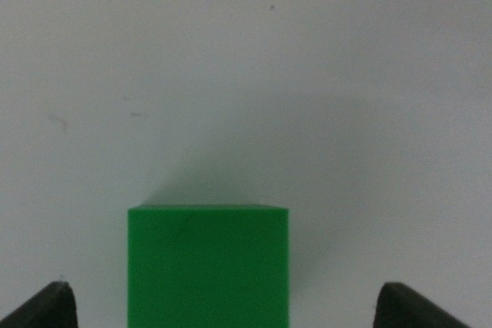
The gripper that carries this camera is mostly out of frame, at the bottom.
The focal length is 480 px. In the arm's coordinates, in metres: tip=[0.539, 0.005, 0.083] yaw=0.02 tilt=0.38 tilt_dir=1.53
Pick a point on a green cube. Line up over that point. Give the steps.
Green cube: pixel (209, 288)
Where the gripper would land: (218, 299)
Gap right in the picture ≈ -0.003 m
Gap up in the picture ≈ 0.003 m
Picture right, in the arm's axes = (cos(yaw), sin(yaw)) = (cos(0.02), sin(0.02)) = (1.000, 0.020)
Picture up, in the arm's axes = (-sin(yaw), cos(yaw)) = (-0.020, 1.000)
Move = gap right · picture right + gap up · picture up = -0.003 · (1.000, 0.020) + 0.003 · (-0.020, 1.000) = (-0.003, 0.003) m
New position = tip + move = (0.539, 0.005) + (-0.003, 0.003) = (0.536, 0.008) m
Distance to move = √((-0.003)² + 0.003²) = 0.004 m
Lined up to begin with (within 0.02 m)? 0.004 < 0.02, so yes
